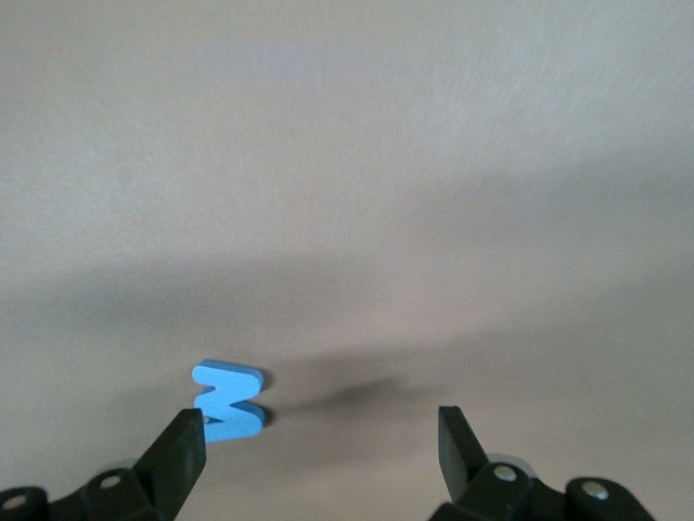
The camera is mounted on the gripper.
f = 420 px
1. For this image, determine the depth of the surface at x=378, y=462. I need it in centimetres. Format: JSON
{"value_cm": 20.8}
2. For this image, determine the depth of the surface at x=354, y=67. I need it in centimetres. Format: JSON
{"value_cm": 17.7}
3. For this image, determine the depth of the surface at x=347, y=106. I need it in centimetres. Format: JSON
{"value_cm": 18.0}
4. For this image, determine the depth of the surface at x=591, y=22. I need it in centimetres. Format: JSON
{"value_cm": 17.2}
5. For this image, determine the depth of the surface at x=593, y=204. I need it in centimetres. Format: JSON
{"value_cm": 18.5}
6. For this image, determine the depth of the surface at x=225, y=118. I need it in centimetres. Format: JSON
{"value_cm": 18.1}
